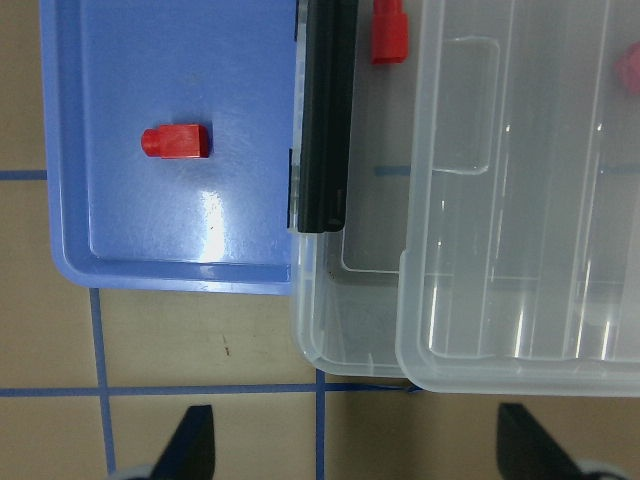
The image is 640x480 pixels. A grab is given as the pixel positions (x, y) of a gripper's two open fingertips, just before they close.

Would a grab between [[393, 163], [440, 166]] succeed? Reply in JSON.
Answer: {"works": true}

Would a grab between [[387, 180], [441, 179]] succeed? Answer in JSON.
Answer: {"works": true}

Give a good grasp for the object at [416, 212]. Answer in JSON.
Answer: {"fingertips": [[394, 178], [434, 179]]}

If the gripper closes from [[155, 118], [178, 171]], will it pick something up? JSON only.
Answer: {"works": true}

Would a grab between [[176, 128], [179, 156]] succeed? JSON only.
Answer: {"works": false, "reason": "too_narrow"}

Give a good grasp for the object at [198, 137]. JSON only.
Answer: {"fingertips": [[176, 114], [179, 169]]}

